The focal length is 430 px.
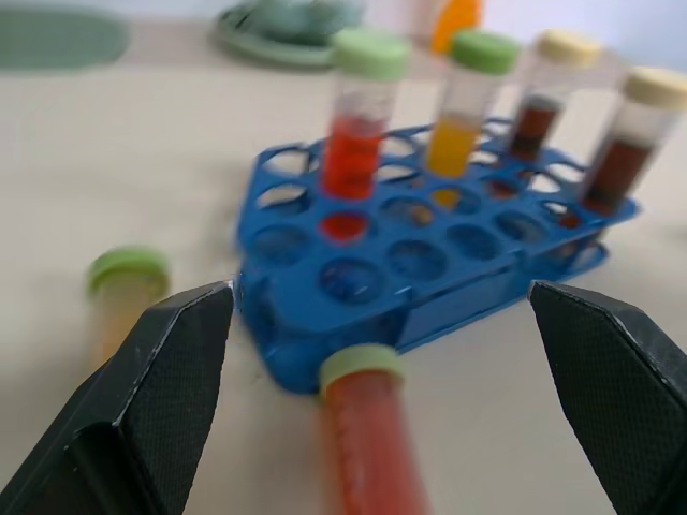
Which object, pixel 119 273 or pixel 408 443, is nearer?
pixel 408 443

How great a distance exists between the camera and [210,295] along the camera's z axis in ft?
0.286

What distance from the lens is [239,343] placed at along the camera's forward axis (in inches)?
7.71

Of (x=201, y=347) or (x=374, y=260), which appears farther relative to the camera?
(x=374, y=260)

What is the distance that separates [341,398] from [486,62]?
6.83 inches

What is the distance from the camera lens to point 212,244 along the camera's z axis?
0.247 m

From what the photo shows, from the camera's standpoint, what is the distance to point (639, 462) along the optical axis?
0.212ft

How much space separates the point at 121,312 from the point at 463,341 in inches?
6.42

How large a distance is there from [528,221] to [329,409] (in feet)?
0.514

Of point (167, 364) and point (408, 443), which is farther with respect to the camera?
point (408, 443)

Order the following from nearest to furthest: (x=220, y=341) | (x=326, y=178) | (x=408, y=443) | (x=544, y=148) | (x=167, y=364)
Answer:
(x=167, y=364) → (x=220, y=341) → (x=408, y=443) → (x=326, y=178) → (x=544, y=148)

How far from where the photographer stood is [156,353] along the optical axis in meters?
0.064

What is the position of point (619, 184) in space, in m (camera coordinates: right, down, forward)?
(0.156, -0.042, 0.238)

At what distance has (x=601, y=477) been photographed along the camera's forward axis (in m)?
0.074

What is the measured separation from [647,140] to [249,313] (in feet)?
0.724

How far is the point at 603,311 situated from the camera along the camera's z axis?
2.89 inches

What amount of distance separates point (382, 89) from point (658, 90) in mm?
136

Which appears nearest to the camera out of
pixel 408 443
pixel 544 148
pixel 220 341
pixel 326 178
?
pixel 220 341

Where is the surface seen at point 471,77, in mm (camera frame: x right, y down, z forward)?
(64, -93, 214)

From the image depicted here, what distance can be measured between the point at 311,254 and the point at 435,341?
80 millimetres

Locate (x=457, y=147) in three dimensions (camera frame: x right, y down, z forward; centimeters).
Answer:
(6.6, -6.5, 24.7)

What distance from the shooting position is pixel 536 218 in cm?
24.1

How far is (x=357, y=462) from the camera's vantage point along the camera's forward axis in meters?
0.147
